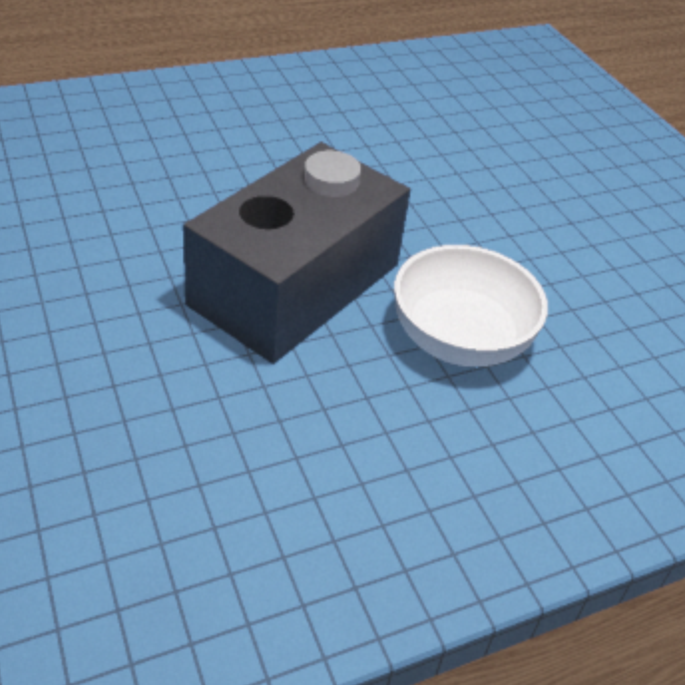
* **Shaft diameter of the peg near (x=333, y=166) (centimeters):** 3.7
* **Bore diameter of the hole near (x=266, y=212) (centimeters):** 3.5
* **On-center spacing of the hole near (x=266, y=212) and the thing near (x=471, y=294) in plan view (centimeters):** 13.6
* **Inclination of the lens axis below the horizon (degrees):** 45
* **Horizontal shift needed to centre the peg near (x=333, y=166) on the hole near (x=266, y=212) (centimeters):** 5.7
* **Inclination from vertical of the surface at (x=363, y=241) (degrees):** 0
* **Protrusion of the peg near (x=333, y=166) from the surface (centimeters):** 1.1
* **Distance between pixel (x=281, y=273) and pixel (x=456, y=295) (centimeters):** 14.6
